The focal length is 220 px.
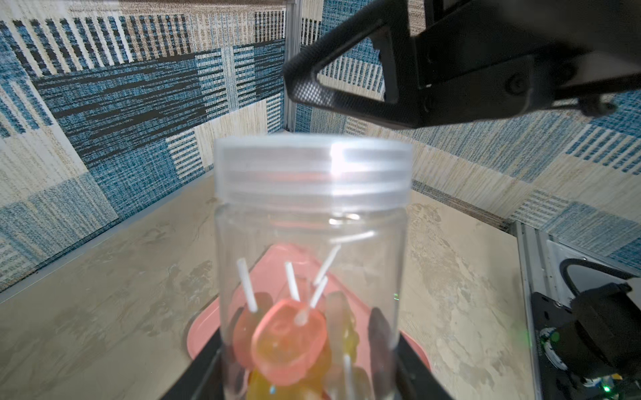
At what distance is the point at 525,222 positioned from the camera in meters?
0.561

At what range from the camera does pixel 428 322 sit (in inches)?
14.44

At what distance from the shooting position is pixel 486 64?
3.59 inches

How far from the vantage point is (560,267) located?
0.471 metres

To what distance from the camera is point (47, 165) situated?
34.8 cm

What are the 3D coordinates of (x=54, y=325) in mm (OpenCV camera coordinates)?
(-361, 176, 316)

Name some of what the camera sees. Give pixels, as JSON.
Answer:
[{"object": "jar", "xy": [308, 263]}, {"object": "candies", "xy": [287, 339]}]

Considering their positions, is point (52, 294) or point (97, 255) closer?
point (52, 294)

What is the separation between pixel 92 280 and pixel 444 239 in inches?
26.23

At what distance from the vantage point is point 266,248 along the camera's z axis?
63 millimetres

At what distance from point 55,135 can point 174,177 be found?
212mm

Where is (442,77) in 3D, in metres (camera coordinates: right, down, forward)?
(0.065, -0.053, 0.109)

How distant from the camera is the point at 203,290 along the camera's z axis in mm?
369

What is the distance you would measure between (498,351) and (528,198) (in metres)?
0.366

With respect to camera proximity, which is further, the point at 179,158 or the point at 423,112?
the point at 179,158

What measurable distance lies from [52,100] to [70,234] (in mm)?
223

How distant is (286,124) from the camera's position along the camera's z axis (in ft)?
2.682
